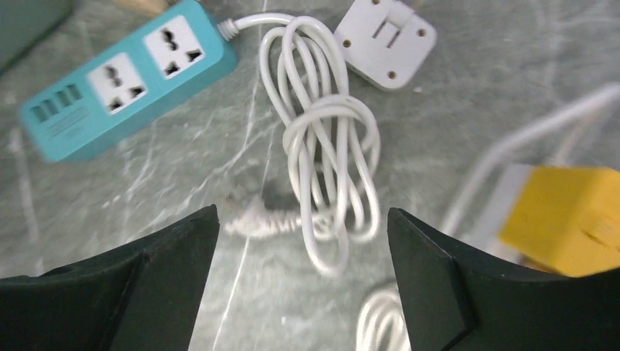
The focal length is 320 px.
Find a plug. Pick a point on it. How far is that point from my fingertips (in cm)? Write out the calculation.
Where the fingertips would meet: pixel (303, 214), depth: about 14.9 cm
Plug: pixel (156, 67), depth: about 22.3 cm
Forward = object depth - fingertip depth = 22.3 - 14.9 = 7.4 cm
Right of the fingertips: about -10.7 cm
Down from the fingertips: about -9.4 cm
Total distance = sqrt(forward^2 + right^2 + down^2) = sqrt(7.4^2 + (-10.7)^2 + (-9.4)^2) = 16.1 cm
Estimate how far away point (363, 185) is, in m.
0.246
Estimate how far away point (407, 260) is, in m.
0.115
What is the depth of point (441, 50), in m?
0.242
